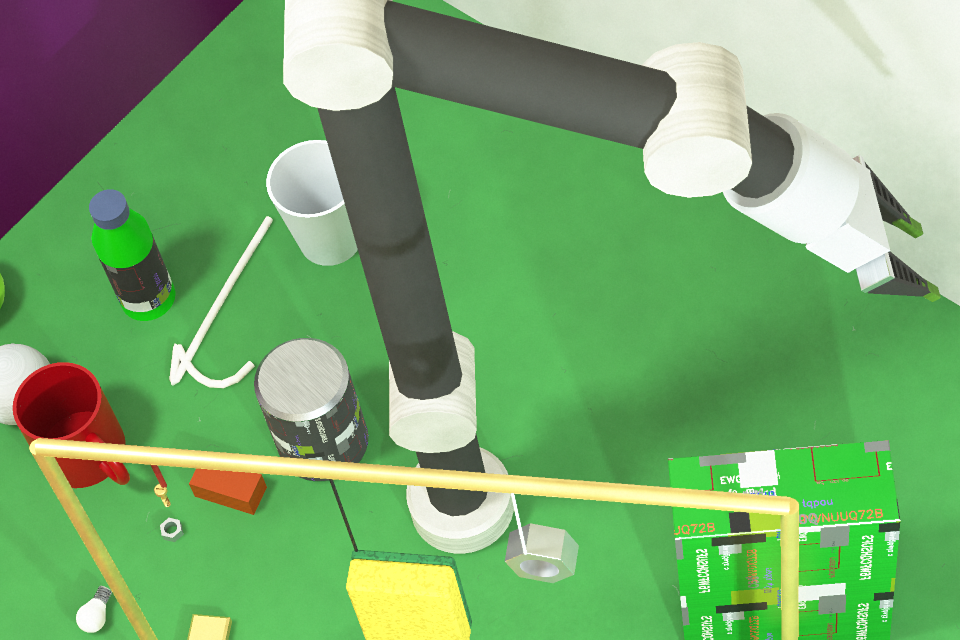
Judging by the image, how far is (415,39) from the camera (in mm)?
1362

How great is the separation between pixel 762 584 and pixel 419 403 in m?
0.28

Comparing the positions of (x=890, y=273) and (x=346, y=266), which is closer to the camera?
(x=890, y=273)

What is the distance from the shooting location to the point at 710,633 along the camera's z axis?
1.78 m

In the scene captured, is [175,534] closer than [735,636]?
No

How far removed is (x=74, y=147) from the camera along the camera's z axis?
93.15 inches

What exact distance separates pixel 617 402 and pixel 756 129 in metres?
0.54

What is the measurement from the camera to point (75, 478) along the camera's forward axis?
1.94 m

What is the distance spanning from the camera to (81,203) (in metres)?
2.10

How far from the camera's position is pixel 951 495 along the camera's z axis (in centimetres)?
186.2

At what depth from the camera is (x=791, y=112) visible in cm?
189.8

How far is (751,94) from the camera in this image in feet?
6.30

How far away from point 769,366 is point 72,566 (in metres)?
0.58

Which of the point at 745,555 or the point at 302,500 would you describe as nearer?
the point at 745,555

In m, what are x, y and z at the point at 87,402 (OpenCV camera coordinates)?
(-0.321, 0.067, 1.967)

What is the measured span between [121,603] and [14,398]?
0.32 metres

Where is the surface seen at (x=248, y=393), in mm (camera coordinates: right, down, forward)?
(-190, 60, 1979)
